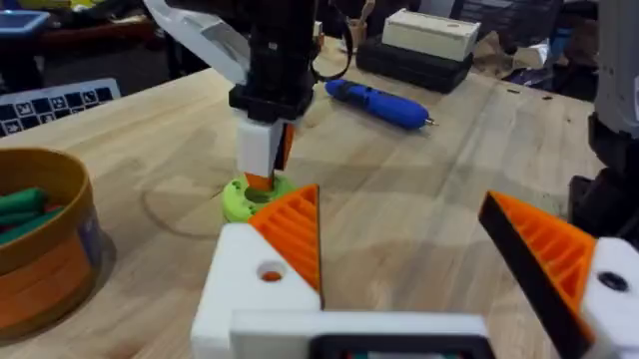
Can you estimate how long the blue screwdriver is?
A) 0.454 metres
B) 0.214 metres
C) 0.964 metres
B

